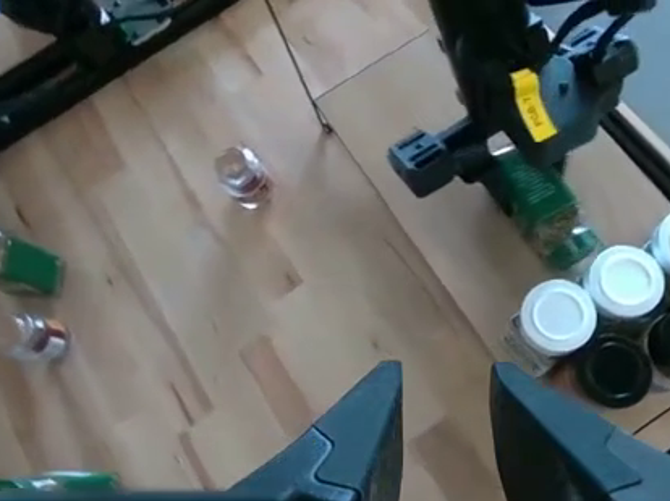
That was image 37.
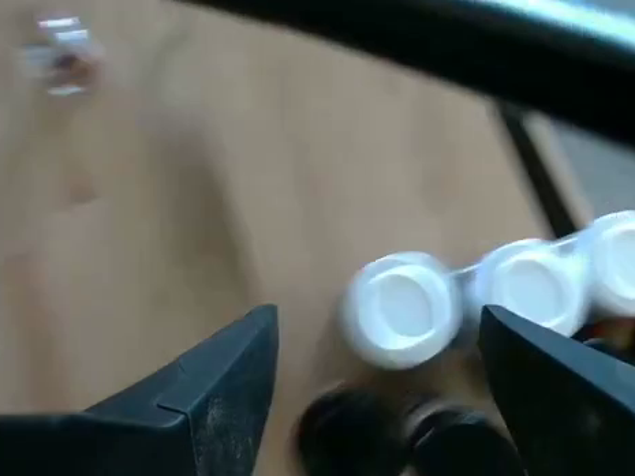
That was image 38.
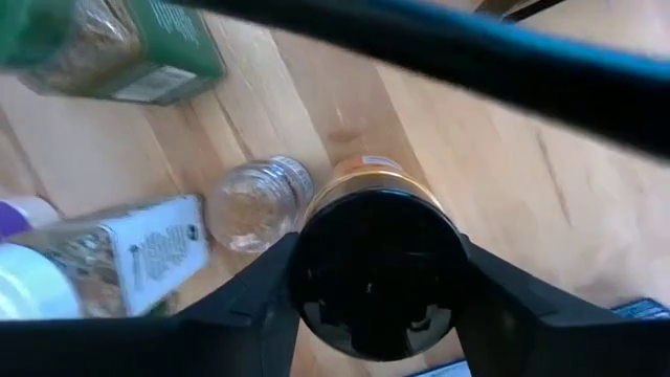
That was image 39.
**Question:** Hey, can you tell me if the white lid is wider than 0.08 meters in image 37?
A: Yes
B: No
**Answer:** B

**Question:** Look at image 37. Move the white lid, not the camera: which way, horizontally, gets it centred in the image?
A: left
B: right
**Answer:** A

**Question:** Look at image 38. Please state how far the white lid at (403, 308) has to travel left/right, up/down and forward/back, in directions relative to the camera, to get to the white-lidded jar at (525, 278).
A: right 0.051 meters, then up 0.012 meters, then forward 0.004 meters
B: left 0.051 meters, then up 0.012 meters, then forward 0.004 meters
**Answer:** A

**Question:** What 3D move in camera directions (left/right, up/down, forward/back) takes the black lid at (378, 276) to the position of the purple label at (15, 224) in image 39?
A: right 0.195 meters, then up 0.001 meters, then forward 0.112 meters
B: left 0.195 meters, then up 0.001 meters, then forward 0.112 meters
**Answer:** B

